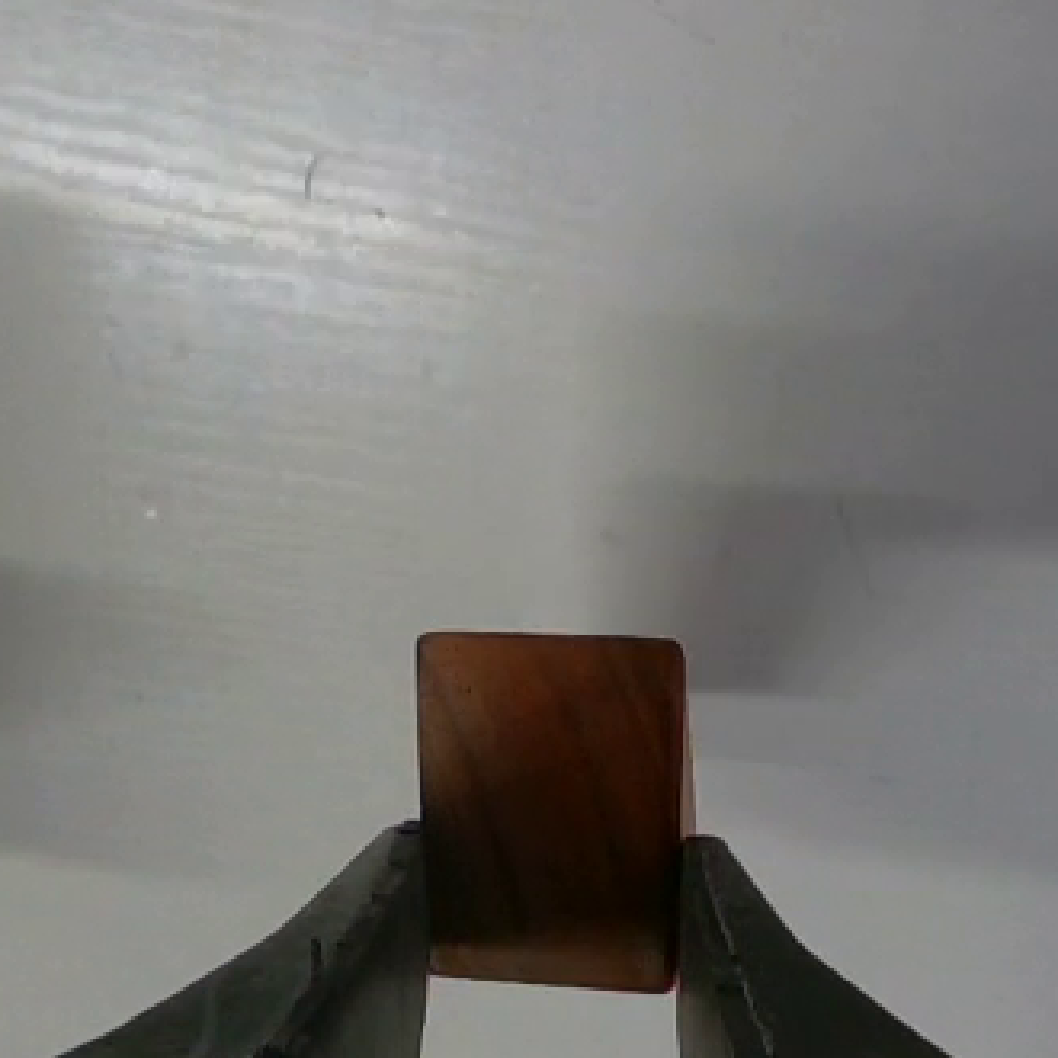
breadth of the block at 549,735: 2.9 cm
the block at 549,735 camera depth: 13.8 cm
